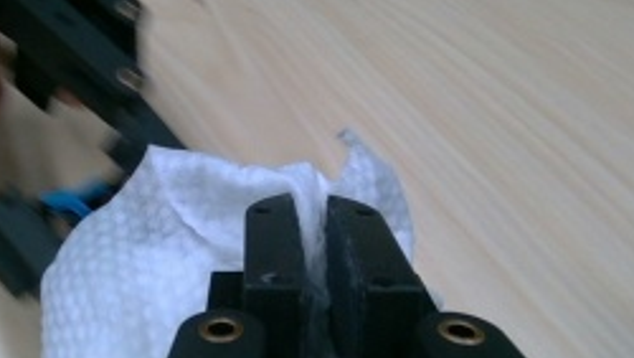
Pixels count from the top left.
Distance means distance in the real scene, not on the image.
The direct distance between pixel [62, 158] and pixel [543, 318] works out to 19.2 centimeters.
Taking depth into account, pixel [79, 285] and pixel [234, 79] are 18.7 centimeters apart.
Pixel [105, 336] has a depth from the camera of 8.5 centimeters.
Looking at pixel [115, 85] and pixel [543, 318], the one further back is pixel [543, 318].
